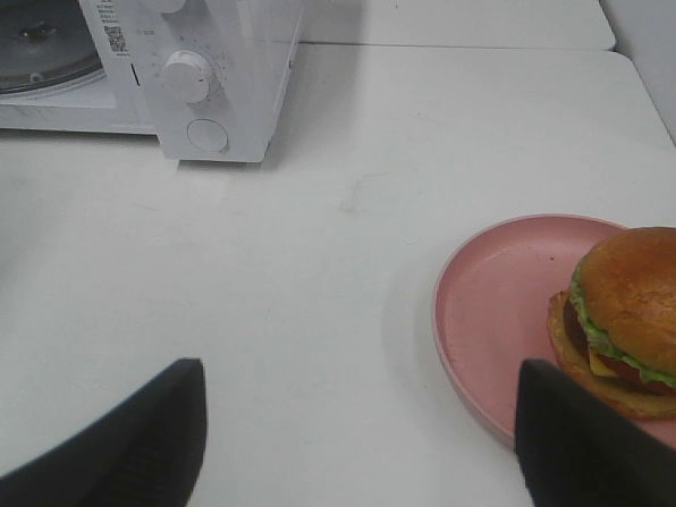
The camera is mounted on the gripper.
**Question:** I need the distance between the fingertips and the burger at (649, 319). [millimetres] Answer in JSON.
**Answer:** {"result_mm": 251}

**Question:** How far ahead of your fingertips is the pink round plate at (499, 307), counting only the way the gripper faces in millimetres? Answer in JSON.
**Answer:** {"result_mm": 274}

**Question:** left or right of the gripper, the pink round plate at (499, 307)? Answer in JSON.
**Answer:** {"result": "right"}

